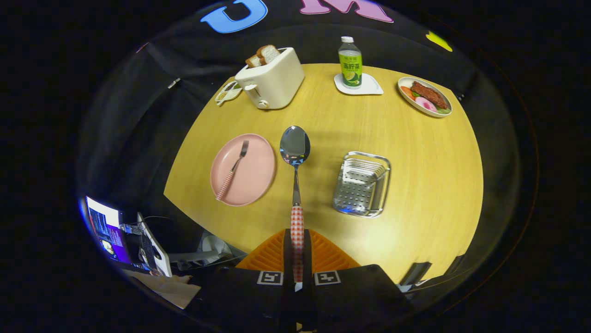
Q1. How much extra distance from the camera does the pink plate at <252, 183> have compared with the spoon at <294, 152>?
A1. 15.5cm

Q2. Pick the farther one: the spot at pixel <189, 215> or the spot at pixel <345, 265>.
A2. The spot at pixel <189, 215>

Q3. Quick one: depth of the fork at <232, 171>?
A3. 36.8cm

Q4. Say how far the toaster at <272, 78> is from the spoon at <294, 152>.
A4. 26.6cm

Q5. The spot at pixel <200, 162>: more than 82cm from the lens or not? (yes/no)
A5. No

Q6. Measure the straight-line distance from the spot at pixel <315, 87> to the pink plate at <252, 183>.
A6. 39.8cm

